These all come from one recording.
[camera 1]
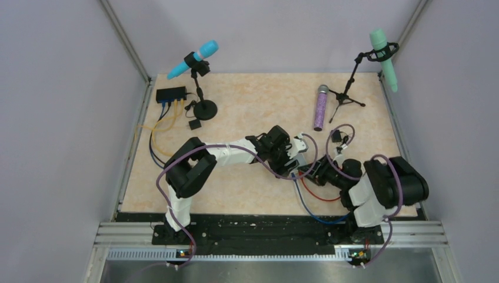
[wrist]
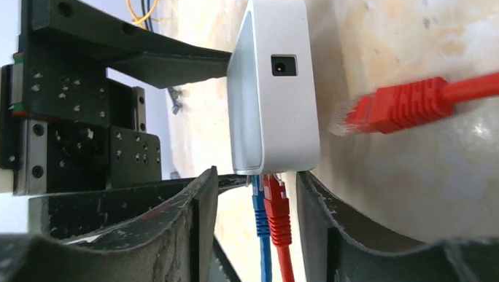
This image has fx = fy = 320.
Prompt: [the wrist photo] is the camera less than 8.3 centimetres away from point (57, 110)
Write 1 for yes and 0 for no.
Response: 0

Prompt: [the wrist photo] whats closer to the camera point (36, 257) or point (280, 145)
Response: point (36, 257)

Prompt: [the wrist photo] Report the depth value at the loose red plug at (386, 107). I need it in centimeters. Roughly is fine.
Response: 10

